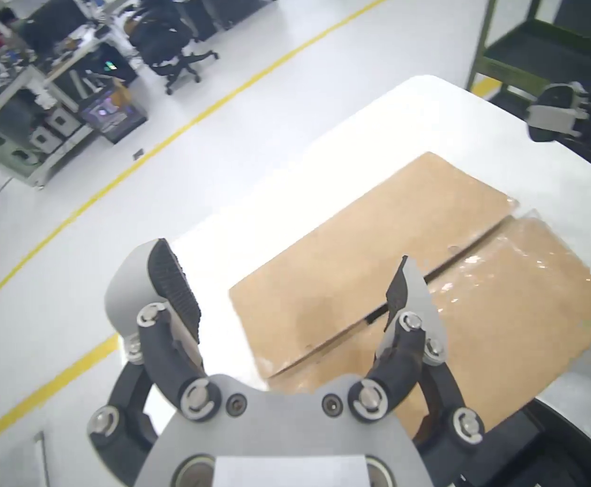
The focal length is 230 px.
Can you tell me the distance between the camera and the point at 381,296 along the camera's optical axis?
0.23 m

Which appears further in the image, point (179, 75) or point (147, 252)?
point (179, 75)

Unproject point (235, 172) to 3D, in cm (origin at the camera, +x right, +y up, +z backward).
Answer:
(-40.6, 48.5, -152.1)

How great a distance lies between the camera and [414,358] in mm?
74

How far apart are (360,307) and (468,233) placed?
0.437ft

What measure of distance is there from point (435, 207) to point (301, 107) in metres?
1.65

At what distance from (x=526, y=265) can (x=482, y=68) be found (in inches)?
37.01

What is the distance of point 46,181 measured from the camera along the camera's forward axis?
93.83 inches

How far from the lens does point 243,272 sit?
0.48 m

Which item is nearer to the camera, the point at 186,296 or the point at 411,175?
the point at 186,296

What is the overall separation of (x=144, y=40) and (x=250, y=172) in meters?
2.13

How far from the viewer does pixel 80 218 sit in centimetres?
184.3

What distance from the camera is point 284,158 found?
4.732 feet

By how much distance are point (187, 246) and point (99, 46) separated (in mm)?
3632

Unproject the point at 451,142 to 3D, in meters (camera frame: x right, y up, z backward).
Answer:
(0.323, 0.209, -0.463)

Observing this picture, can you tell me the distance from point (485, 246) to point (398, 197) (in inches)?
3.95

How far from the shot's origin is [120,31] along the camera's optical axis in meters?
2.87

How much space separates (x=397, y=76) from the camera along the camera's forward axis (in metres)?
1.47

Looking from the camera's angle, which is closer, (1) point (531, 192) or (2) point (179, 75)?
(1) point (531, 192)

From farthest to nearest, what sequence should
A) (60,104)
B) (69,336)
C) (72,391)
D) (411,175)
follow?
(60,104)
(69,336)
(72,391)
(411,175)

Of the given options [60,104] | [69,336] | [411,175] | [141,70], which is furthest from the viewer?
[141,70]

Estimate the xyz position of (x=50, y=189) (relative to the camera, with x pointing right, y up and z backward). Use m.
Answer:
(-2.745, 0.607, -2.257)

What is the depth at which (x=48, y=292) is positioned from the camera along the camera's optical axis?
5.168 feet
